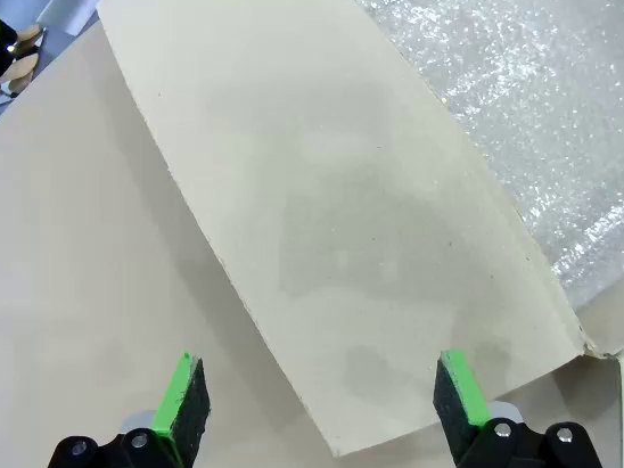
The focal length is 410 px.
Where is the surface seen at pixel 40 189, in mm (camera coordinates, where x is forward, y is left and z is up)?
(283, 219, 38)

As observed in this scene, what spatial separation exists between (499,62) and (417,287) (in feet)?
0.571

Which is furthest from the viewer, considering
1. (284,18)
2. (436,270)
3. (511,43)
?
(511,43)

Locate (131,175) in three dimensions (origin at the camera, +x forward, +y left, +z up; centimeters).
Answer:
(27.1, 12.7, 4.2)

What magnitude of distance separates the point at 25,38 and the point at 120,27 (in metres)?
1.676

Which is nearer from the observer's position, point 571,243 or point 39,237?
point 571,243

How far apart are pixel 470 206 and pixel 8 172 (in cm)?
35.9

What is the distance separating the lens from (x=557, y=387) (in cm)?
21.6

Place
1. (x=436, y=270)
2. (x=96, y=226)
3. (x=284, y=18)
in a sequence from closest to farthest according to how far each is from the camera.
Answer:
(x=436, y=270) → (x=284, y=18) → (x=96, y=226)

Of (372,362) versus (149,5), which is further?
(149,5)

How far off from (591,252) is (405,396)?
144mm

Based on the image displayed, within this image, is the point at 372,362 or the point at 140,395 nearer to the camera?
the point at 372,362

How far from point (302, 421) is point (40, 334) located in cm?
21.4

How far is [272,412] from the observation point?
238 mm

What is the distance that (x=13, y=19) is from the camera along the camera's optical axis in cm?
149.0

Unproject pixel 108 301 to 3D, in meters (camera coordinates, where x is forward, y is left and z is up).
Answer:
(0.262, 0.142, -0.046)

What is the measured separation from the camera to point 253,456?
236mm

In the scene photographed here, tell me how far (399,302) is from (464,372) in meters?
0.048

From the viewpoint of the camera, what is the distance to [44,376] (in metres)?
0.264

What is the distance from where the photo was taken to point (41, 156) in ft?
0.941

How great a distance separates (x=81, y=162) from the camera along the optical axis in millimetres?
279

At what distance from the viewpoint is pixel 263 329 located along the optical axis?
0.191 meters

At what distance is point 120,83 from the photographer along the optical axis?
0.928 feet
